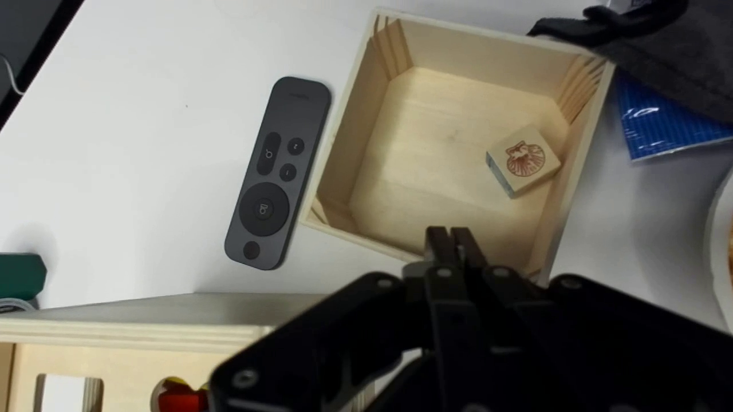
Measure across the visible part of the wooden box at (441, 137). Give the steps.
Real span: about 12.9 cm
Endpoints: (340, 105), (577, 181)
Span in the image = sqrt((577 - 340)^2 + (181 - 105)^2) = 249 px
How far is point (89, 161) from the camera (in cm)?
34.9
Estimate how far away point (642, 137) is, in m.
0.233
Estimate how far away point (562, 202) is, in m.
0.204
